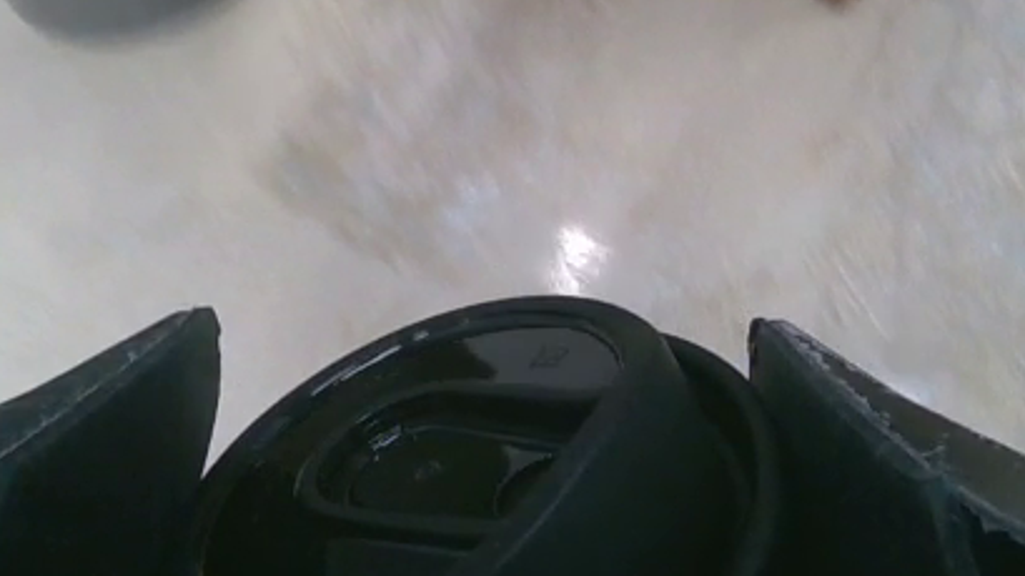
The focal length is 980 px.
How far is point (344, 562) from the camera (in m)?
0.107
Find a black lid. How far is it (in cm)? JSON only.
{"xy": [482, 557], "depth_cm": 9.3}
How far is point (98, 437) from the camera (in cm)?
9.8
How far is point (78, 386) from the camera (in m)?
0.104
